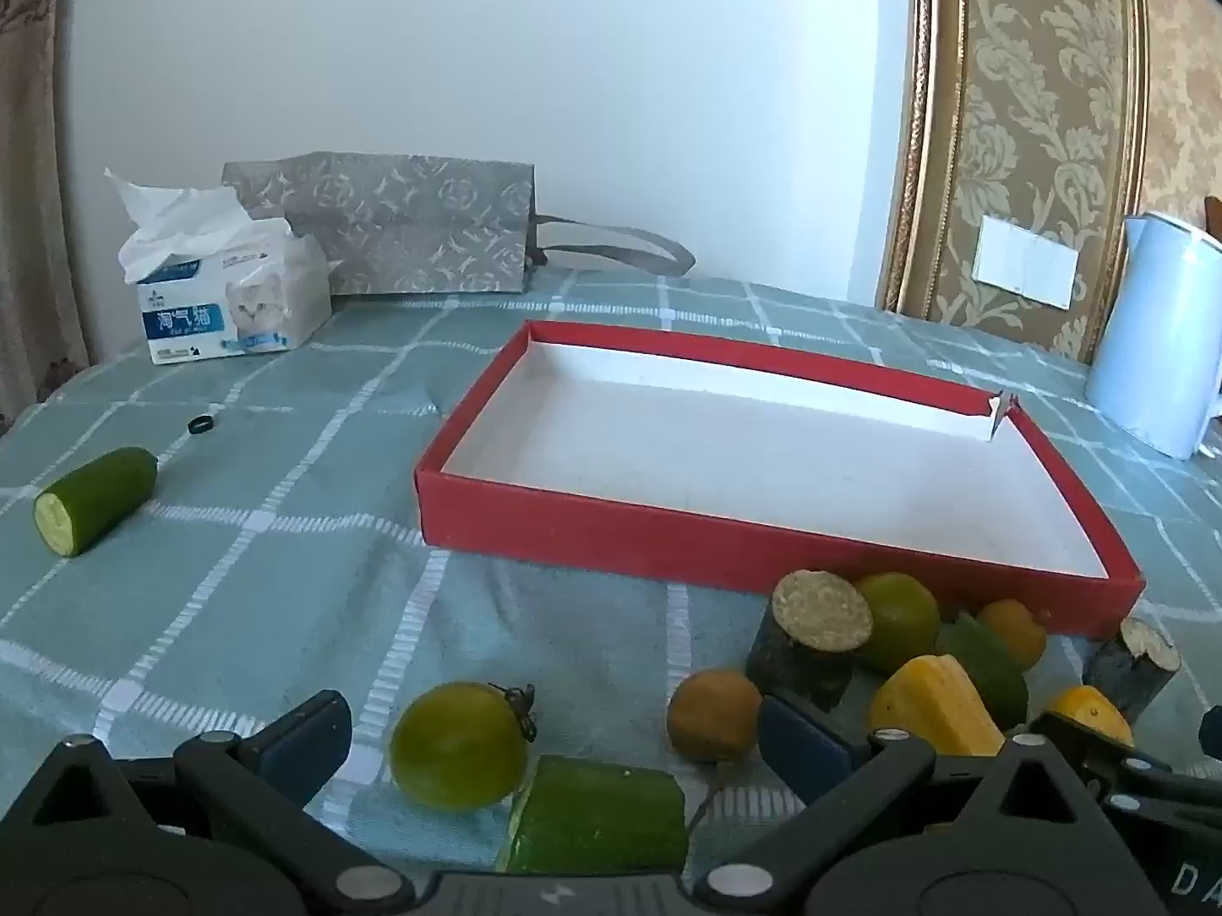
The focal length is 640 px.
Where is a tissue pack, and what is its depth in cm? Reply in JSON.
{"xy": [264, 297], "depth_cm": 39.0}
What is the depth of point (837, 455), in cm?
31.7
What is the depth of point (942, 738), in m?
0.14
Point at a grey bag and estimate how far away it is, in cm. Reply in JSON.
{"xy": [400, 224], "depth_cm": 48.5}
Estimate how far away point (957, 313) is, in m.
0.66
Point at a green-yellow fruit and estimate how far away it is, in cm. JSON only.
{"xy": [456, 750], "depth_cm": 14.1}
